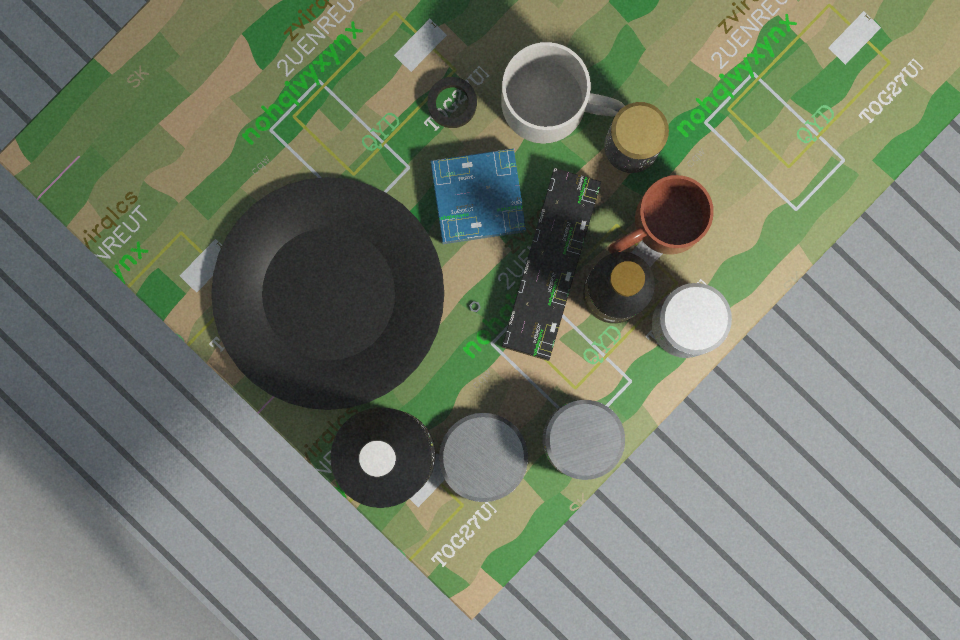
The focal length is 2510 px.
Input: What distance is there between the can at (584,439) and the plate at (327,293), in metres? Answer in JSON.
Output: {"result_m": 0.3}
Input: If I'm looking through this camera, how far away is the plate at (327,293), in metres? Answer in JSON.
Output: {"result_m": 2.4}
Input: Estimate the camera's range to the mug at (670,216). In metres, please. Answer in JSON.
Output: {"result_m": 2.4}
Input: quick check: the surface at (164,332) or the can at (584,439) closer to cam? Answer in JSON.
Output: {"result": "can at (584,439)"}
